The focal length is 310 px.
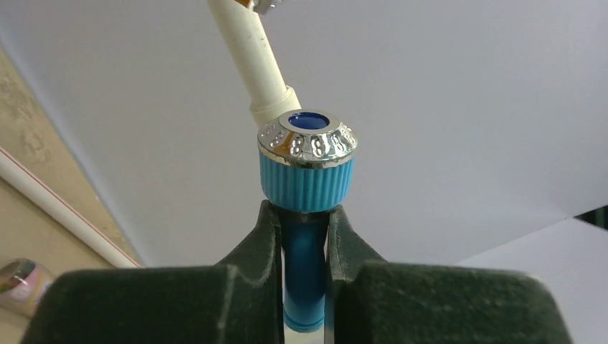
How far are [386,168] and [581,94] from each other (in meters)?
0.417

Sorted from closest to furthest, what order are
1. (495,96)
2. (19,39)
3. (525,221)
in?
(19,39), (495,96), (525,221)

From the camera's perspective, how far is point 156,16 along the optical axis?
0.511 meters

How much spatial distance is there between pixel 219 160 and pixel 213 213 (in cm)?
10.9

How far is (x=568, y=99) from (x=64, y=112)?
95.1 centimetres

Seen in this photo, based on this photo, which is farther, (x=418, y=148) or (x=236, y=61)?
(x=418, y=148)

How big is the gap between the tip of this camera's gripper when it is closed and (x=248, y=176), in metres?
0.473

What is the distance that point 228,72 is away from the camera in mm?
549

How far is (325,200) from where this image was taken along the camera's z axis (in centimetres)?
11.1

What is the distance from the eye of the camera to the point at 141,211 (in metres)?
0.602

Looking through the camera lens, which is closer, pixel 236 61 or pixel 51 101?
pixel 236 61

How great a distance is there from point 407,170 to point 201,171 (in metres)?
0.409

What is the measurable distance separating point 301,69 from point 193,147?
0.245m

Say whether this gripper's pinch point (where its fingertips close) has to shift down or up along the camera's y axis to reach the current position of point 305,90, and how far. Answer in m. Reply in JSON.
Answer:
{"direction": "up", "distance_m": 0.173}

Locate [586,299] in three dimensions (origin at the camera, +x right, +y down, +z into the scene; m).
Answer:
(0.518, 0.230, 0.577)

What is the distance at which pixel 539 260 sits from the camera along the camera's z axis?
0.669 metres

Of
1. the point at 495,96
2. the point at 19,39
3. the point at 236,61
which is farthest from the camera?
the point at 495,96

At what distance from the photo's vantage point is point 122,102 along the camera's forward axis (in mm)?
543

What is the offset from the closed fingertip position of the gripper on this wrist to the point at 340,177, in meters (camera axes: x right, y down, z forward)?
(0.012, -0.015, -0.040)

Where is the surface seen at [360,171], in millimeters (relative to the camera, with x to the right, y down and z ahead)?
(101, -12, 626)

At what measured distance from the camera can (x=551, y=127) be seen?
636mm

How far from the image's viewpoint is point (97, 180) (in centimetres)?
57.2

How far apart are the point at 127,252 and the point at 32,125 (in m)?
0.259

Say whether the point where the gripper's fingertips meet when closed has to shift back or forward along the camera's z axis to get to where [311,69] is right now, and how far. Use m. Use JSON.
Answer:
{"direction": "forward", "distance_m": 0.407}

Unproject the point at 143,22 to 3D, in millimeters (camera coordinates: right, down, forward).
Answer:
(-277, -257, 511)

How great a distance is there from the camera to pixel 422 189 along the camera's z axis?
65.3 centimetres
